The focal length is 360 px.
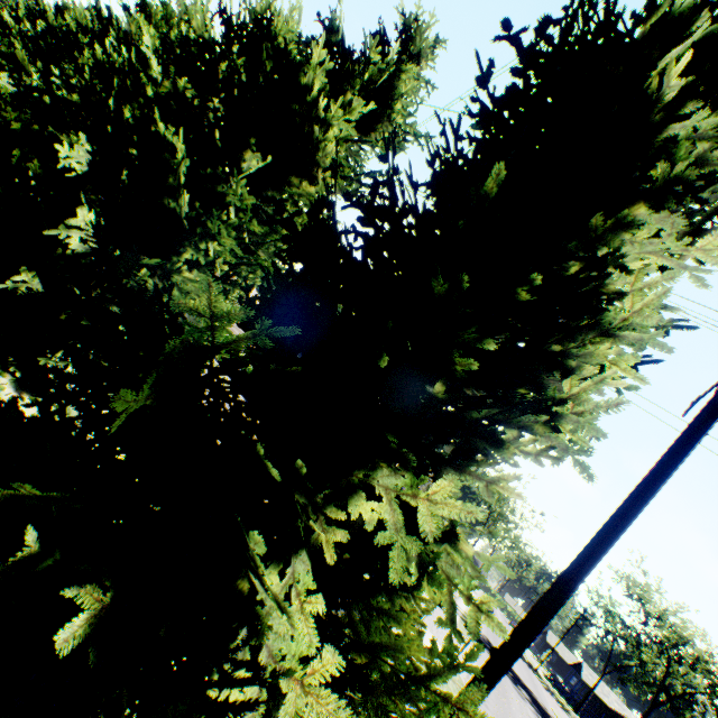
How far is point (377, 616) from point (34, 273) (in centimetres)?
612

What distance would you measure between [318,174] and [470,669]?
7.81m

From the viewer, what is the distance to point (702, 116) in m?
3.27

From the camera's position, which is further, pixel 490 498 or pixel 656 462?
pixel 656 462

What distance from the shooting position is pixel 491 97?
4184 millimetres

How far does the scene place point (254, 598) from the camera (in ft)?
8.25

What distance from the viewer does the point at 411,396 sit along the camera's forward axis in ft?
10.0

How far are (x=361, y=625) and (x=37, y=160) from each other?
11594 mm

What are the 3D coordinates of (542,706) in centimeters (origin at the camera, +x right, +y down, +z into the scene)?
(1662, 3146, 3253)

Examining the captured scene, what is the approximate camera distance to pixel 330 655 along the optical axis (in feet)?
5.49

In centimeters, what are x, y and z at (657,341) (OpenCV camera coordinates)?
(237, -14, 285)

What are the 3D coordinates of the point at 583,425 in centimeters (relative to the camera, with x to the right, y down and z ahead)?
(194, 57, 309)

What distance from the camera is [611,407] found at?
3.03 meters

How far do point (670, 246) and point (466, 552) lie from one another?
338 centimetres

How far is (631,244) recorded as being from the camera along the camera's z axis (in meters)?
3.47

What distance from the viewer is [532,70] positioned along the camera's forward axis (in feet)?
12.2

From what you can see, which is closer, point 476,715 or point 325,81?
point 476,715

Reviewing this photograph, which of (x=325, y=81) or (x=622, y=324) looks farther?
(x=325, y=81)

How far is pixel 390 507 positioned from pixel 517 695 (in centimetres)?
3589

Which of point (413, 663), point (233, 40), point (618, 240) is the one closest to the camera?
point (413, 663)

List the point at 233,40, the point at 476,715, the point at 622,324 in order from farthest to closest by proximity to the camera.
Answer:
the point at 233,40 → the point at 622,324 → the point at 476,715

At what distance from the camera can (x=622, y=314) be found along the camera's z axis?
2924 millimetres

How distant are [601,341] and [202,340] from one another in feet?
12.3
